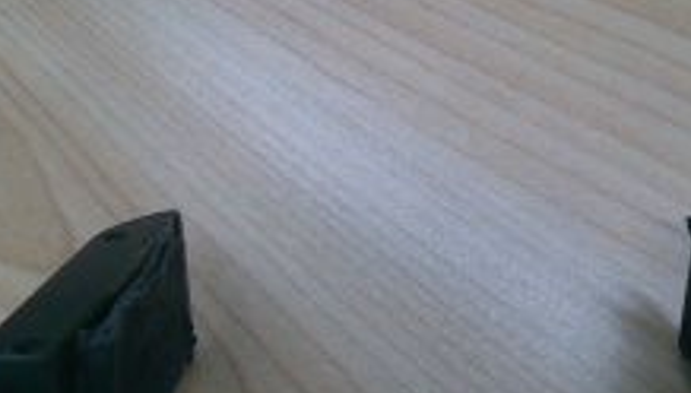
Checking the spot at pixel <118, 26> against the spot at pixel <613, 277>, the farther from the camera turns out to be the spot at pixel <118, 26>.
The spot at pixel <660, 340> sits 10.6 centimetres from the camera.
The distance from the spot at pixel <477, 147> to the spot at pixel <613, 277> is 3.3 centimetres.
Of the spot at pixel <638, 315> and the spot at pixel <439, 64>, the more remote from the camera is the spot at pixel <439, 64>.
